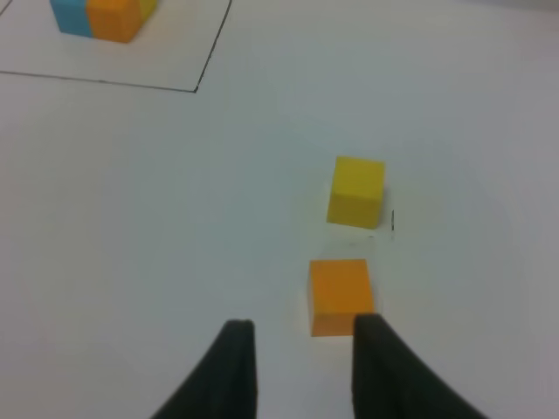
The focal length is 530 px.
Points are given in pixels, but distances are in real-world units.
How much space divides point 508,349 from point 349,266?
27.8cm

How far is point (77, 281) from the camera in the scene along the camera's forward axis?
0.402 metres

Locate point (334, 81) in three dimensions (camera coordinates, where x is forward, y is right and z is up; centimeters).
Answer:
(56.0, 5.6, 13.5)

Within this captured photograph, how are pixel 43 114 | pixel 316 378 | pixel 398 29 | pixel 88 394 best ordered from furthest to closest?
pixel 398 29 → pixel 43 114 → pixel 316 378 → pixel 88 394

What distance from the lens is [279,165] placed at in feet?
1.585

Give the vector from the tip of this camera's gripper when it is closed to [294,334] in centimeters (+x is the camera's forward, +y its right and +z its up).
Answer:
(26.0, 0.7, -5.9)

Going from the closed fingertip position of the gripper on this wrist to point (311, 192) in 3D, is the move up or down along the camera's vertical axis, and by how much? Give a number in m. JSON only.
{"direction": "up", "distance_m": 0.045}

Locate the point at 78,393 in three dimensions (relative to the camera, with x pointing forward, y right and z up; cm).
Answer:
(8.7, -3.3, -3.0)

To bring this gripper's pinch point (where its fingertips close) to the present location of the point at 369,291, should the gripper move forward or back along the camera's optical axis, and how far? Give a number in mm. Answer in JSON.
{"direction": "forward", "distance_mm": 244}

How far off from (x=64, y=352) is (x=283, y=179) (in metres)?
0.222

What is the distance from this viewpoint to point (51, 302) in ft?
1.281

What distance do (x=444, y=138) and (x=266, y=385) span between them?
0.961ft

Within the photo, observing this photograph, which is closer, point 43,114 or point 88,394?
point 88,394

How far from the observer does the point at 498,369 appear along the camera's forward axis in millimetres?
99

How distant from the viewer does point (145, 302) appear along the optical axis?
0.393 m

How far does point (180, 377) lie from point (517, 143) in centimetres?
37.2

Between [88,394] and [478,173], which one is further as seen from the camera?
[478,173]

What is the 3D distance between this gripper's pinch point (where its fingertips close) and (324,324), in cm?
25.2

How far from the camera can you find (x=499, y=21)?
639mm

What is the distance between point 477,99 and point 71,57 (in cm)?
42.6

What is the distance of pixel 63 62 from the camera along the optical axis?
56.4 cm

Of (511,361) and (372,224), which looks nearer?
(511,361)

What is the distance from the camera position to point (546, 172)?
488 millimetres

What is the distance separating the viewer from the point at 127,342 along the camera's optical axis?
0.104 metres

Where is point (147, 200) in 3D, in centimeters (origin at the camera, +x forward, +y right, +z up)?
(45.3, -11.4, 0.8)

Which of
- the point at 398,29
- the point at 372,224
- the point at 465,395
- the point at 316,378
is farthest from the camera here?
the point at 398,29

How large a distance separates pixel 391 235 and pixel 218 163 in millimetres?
166
